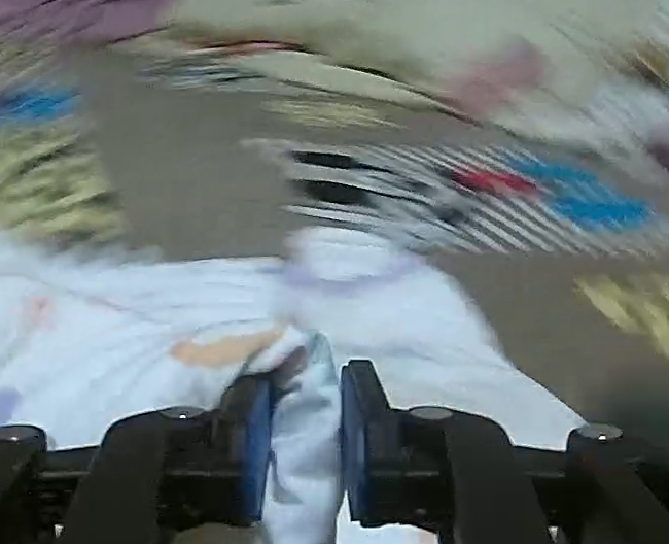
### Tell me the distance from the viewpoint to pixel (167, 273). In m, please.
The camera is 0.406 m from pixel (167, 273).

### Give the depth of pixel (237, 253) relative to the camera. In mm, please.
Roughly 495 mm.

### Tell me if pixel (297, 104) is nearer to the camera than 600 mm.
no

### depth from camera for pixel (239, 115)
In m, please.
0.870 m or so.

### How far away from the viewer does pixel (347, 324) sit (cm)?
Around 36.4 cm.

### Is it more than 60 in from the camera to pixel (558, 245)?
no

